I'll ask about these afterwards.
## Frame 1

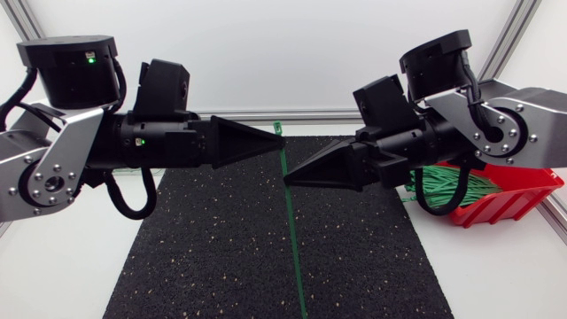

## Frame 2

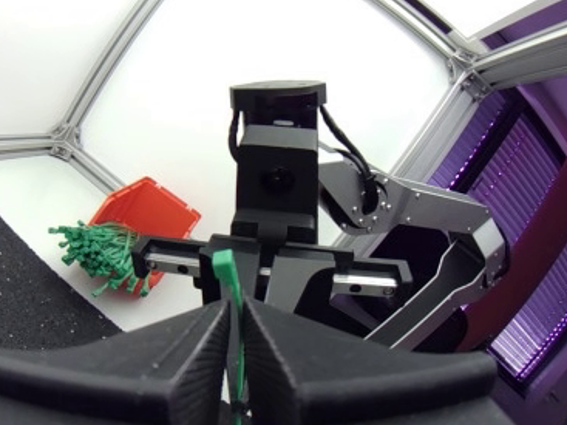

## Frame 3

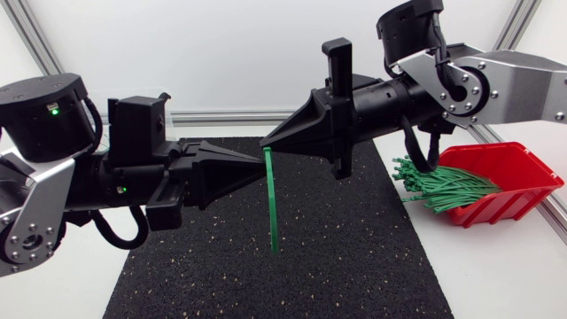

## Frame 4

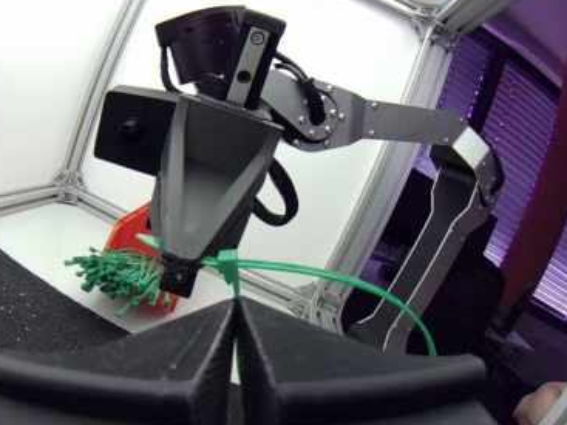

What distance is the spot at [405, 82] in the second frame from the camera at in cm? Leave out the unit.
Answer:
72.1
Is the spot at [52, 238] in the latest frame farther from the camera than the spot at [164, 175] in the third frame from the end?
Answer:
No.
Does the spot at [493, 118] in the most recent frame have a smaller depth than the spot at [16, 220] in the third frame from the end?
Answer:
No.
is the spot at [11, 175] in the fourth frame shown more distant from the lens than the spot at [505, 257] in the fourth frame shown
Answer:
No.
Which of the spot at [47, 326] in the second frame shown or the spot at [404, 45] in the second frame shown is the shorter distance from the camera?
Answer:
spot at [47, 326] in the second frame shown
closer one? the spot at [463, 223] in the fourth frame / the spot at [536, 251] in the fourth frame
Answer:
spot at [463, 223] in the fourth frame
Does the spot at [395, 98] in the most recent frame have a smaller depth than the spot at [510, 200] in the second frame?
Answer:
Yes.
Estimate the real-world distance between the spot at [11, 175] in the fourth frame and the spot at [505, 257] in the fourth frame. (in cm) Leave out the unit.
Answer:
227.8
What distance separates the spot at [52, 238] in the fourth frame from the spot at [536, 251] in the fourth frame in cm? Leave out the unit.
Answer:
223.3
